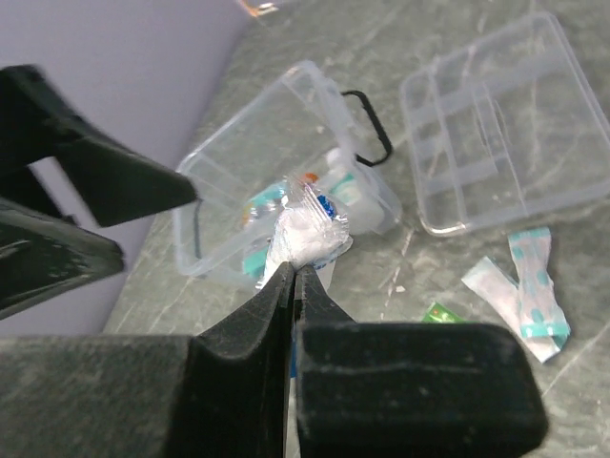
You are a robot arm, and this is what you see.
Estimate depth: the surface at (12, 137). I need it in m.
It's roughly 0.21 m from the lens.
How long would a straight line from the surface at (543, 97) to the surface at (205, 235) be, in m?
0.37 m
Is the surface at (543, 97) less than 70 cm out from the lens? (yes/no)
yes
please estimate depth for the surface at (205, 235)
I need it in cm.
Estimated at 43 cm.
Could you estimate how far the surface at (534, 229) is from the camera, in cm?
Roughly 31 cm.
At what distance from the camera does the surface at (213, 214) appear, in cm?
47 cm.
